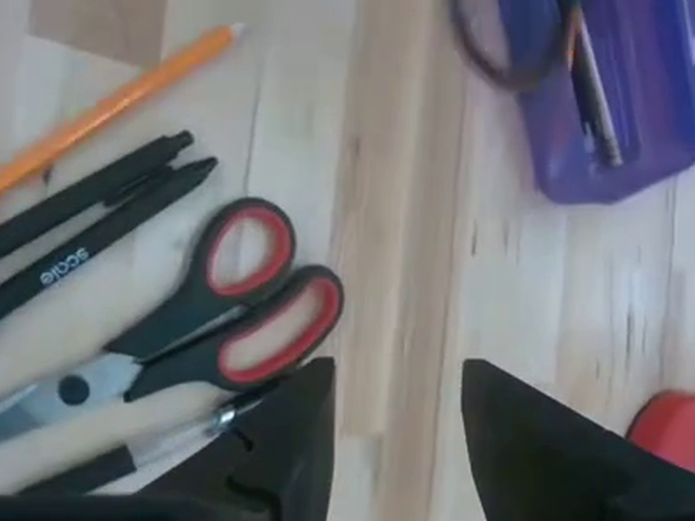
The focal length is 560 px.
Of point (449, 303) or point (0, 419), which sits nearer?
point (0, 419)

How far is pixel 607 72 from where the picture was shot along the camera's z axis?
38.9cm

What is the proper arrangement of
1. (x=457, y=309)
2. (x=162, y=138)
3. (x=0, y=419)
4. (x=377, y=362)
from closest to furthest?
(x=0, y=419)
(x=162, y=138)
(x=377, y=362)
(x=457, y=309)

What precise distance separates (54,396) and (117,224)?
0.217 ft

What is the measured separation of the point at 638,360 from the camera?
1.338ft

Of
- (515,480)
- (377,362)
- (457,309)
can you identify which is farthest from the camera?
(457,309)

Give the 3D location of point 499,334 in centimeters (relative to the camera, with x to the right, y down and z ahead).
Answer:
(8.9, 4.3, 32.9)

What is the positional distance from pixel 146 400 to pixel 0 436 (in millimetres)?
50

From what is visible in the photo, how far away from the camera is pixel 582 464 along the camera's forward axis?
0.211 ft

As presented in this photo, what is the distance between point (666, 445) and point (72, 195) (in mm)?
399

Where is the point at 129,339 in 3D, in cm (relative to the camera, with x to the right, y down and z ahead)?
(-8.2, 3.0, 21.2)

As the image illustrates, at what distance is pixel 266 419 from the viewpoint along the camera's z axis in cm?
7.6

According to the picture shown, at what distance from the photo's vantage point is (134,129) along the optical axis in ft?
0.727

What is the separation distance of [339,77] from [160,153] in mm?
99

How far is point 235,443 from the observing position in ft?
0.227

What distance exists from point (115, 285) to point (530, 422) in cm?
18.1

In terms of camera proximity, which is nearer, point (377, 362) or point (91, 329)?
point (91, 329)

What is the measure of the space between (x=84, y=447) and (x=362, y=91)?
7.88 inches

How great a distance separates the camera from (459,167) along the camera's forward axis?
31.5cm

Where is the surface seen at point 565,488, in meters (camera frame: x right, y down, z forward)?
(0.026, 0.027, 0.065)

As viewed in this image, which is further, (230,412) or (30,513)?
(230,412)

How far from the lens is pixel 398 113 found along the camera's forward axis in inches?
11.52

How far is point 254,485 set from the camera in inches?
2.32
